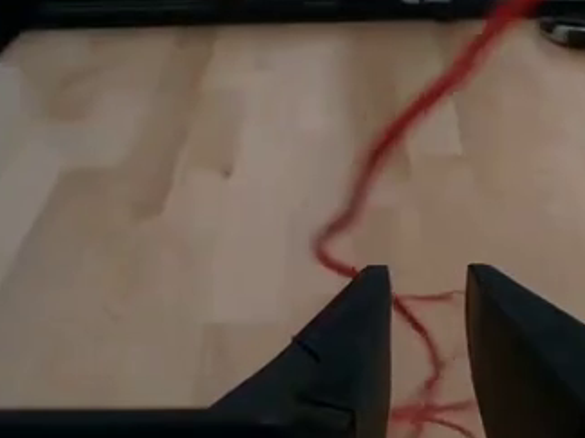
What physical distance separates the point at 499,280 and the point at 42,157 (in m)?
0.440

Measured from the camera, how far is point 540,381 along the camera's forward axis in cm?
6.3

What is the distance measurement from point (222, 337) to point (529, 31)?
440 mm

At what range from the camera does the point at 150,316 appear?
0.350 m

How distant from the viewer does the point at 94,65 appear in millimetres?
568

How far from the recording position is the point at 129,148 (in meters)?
0.469

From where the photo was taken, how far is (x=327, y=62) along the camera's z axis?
542 millimetres

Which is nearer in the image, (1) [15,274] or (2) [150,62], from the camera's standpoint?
(1) [15,274]

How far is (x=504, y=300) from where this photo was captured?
82mm

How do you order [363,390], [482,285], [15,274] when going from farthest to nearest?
[15,274] > [482,285] > [363,390]

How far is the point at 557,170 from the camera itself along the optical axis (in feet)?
1.335

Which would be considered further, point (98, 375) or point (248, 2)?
point (248, 2)

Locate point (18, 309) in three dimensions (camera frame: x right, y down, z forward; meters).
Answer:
(-0.155, 0.051, 0.364)

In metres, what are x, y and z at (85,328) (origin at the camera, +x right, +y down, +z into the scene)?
(-0.114, 0.061, 0.349)

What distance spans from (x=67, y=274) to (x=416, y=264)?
21.3 cm

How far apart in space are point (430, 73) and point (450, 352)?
29.2 centimetres

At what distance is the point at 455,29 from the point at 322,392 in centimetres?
57.8

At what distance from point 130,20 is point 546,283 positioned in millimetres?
491

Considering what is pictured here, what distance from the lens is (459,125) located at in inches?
17.96

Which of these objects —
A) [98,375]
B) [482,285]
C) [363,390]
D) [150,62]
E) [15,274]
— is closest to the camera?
[363,390]

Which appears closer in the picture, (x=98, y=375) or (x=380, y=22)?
(x=98, y=375)

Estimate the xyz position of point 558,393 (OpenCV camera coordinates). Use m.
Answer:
(0.028, 0.018, 0.059)

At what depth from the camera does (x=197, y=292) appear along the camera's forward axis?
359 mm
